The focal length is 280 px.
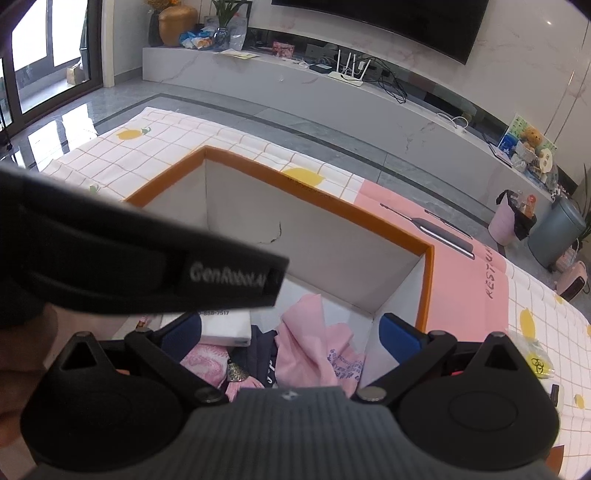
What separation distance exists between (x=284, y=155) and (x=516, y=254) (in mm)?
1387

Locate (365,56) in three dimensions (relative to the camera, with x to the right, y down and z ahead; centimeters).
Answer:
(43.4, -112.1, 129.4)

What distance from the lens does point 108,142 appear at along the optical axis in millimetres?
395

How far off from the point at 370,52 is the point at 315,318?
1651mm

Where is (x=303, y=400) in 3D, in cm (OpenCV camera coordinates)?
(0.3, 3.5, 5.8)

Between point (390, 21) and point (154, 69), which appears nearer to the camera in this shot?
point (390, 21)

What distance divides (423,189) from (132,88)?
210.0 centimetres

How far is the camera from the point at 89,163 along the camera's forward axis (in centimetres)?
35.1

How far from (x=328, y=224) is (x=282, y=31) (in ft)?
5.906

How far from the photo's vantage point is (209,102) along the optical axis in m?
1.487

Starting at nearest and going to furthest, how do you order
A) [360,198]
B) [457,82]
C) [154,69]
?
[360,198]
[457,82]
[154,69]

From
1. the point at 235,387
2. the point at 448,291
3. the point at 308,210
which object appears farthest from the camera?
the point at 448,291

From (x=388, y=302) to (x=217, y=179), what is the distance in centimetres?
19.2

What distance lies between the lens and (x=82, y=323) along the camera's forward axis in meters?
0.162

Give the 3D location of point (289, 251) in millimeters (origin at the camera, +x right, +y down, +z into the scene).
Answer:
(-2, 3, 261)

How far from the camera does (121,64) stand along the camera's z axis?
61.51 inches

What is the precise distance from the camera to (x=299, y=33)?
4.437 feet

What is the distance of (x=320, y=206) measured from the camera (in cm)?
21.4

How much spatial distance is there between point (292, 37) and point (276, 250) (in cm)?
176.3

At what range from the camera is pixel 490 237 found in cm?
113.4

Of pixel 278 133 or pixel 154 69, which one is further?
pixel 154 69

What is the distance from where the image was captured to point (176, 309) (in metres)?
0.061
